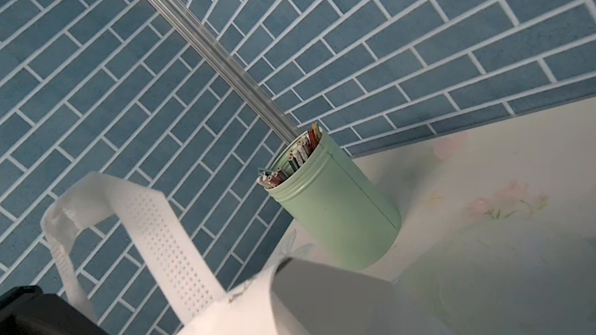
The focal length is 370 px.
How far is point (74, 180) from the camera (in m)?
0.67
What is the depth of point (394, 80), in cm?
59.0
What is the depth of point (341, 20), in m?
0.56
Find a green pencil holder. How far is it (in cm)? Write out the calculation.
Location: (330, 196)
Opposite edges: (300, 166), (386, 251)
Size in the image = √((386 - 300)² + (251 - 166)²) = 121 px
Physical size ≈ 15.8 cm
Depth = focal length × physical size / size in the image = 370 × 15.8 / 121 = 48.3 cm
